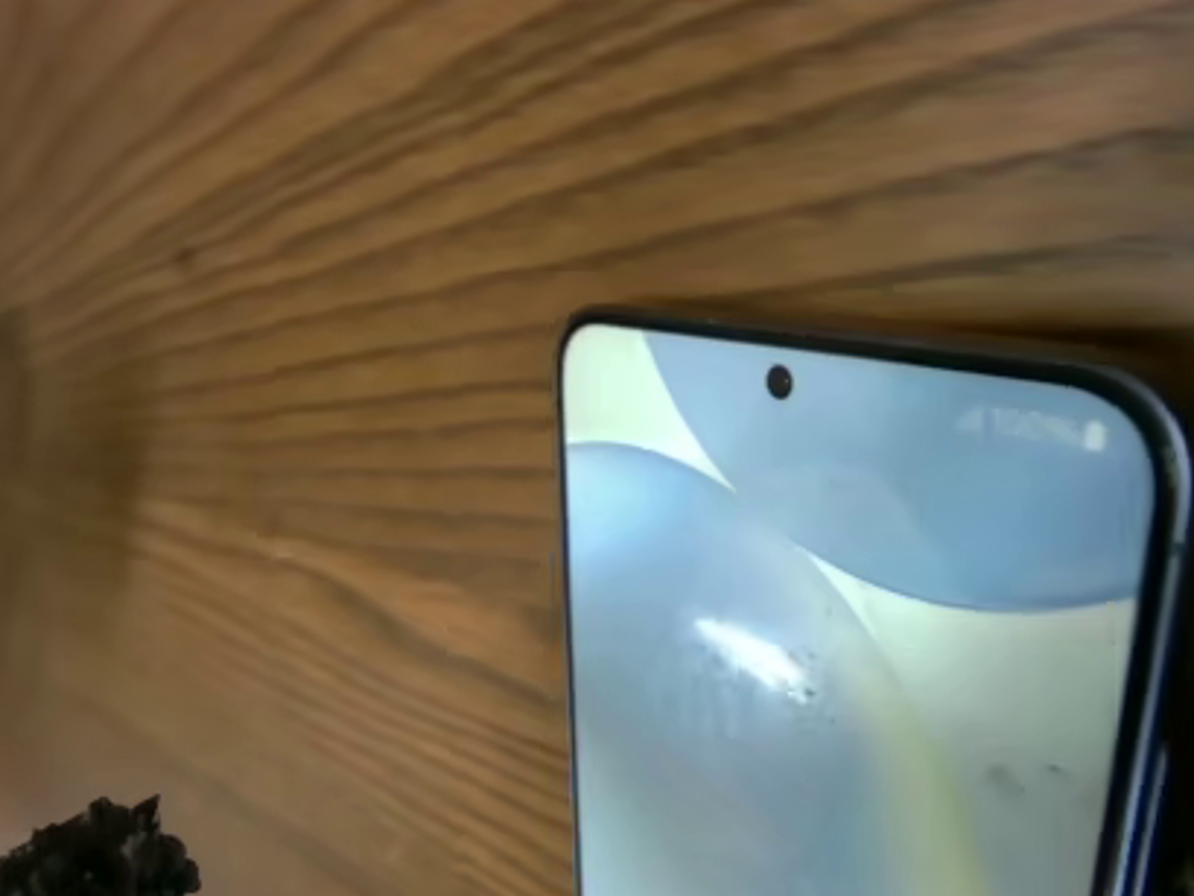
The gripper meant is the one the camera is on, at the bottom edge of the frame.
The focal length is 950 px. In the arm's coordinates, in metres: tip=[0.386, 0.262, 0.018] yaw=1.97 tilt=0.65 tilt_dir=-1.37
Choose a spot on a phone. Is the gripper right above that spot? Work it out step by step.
Phone: at (877, 518)
Spot straight below the gripper: (744, 769)
Error right in the image ≈ 0.014 m
Error up in the image ≈ 0.034 m
Image right, in the arm's axes = (cos(yaw), sin(yaw)) = (cos(1.97), sin(1.97)) = (-0.389, 0.921)
Image up, in the arm's axes = (-sin(yaw), cos(yaw)) = (-0.921, -0.389)
Move = error right × image right + error up × image up = 0.014 × (-0.389, 0.921) + 0.034 × (-0.921, -0.389) = (-0.037, 0.000) m
Target = tip + move = (0.386, 0.262) + (-0.037, 0.000) = (0.349, 0.262) m
Distance to move = √((-0.037)² + 0.000²) = 0.037 m
Lined up (within 0.02 m)? 0.037 ≥ 0.02, so no
